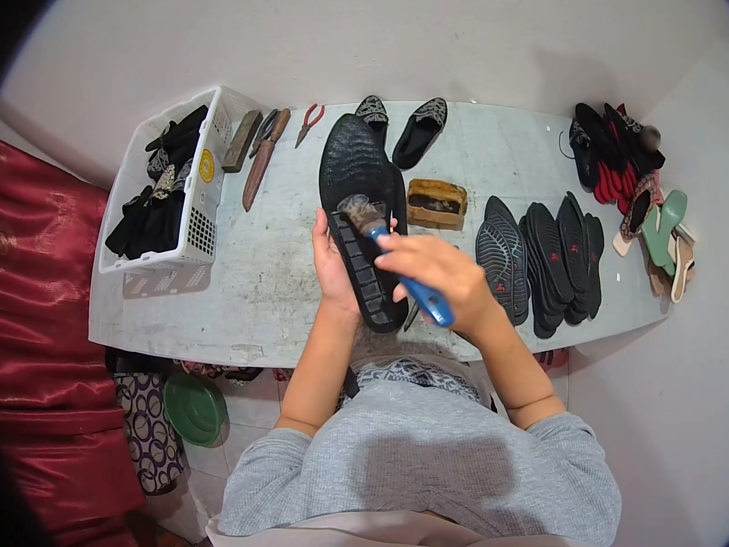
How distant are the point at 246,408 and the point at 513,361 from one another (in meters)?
1.372

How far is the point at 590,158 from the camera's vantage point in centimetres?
54.7

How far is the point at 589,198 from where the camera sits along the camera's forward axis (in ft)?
1.854

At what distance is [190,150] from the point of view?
585 millimetres

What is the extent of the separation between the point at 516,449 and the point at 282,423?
299 millimetres

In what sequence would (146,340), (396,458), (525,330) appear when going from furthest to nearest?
(146,340) > (525,330) > (396,458)

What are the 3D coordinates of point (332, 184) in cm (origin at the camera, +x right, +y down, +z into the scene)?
(-3.5, -9.3, 28.4)

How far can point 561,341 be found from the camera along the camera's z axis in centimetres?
50.0

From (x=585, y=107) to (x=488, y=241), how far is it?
0.597 m

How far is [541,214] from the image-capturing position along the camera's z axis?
1.730 feet

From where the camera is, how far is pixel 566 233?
50.4 cm

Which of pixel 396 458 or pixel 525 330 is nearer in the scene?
pixel 396 458

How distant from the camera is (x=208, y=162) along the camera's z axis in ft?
1.831

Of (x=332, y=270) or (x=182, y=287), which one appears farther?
(x=182, y=287)

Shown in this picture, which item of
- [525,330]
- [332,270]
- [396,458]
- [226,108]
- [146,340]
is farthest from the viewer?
[226,108]

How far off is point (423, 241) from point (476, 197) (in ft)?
1.446

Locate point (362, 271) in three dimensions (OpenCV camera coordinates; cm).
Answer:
(-0.3, -0.2, 30.3)

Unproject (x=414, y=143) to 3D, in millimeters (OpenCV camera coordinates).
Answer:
(114, -308, 607)

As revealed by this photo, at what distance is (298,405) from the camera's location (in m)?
0.330

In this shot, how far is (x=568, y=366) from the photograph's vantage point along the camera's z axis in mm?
1122

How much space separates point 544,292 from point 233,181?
2.566 feet

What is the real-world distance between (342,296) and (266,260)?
36.3cm
